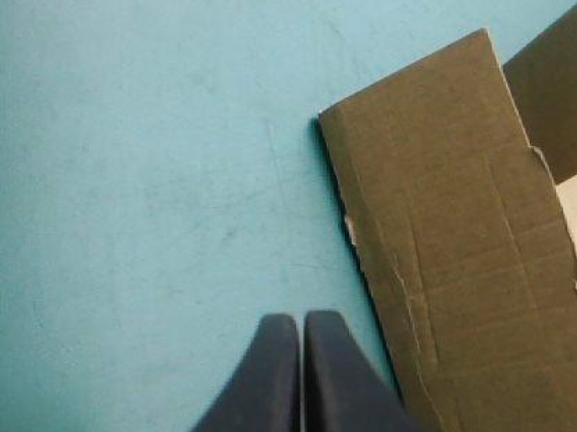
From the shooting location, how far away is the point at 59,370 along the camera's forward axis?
290 mm

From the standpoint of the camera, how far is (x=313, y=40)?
1.274ft

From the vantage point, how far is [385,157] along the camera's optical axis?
12.89 inches

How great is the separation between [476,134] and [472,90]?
1.9 cm

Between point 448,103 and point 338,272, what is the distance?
0.10 m

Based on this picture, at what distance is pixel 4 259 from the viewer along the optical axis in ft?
0.97

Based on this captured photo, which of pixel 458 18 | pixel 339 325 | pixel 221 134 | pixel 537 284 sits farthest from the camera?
pixel 458 18

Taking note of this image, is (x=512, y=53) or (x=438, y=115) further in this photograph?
(x=512, y=53)

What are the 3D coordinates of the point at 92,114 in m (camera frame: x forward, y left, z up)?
(0.328, 0.093, 0.049)

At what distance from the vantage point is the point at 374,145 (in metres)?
0.33

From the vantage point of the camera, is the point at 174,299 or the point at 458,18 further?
the point at 458,18

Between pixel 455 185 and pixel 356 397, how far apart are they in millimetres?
226

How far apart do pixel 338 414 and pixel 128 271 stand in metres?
0.24

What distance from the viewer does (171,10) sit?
1.181 ft

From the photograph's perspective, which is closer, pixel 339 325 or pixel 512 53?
pixel 339 325

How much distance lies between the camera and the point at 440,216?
309 millimetres

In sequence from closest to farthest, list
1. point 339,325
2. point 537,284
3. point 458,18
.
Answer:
point 339,325 → point 537,284 → point 458,18

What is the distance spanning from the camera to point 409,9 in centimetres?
42.3

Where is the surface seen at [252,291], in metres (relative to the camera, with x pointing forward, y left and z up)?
(0.331, 0.017, -0.036)

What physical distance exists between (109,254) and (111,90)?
82 mm

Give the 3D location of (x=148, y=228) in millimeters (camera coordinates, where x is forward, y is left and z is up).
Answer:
(321, 65, -6)

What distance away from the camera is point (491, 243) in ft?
0.96
